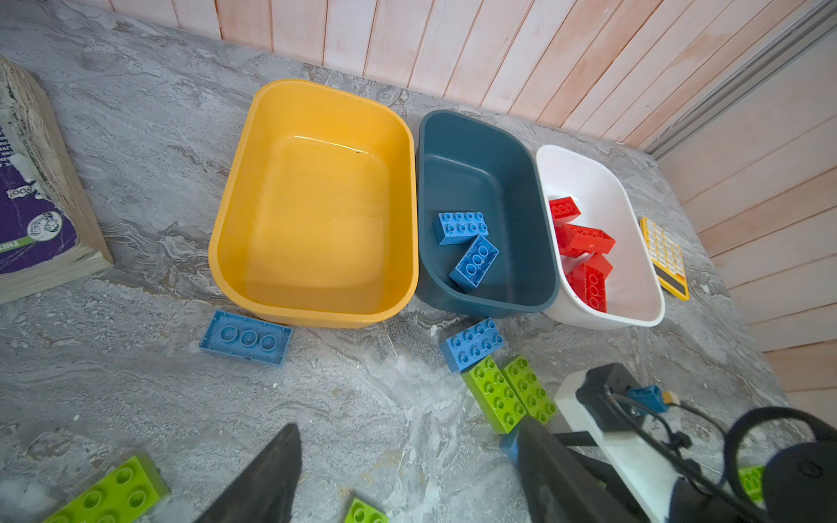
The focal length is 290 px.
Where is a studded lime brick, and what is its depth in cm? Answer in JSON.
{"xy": [495, 396], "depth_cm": 29.1}
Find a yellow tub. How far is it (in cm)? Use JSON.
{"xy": [315, 242], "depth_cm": 31.1}
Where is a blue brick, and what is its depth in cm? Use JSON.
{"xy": [239, 336], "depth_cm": 24.5}
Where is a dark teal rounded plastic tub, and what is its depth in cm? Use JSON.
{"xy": [478, 171], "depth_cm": 43.8}
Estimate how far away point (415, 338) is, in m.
0.31
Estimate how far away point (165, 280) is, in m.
0.26
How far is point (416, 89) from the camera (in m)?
0.52
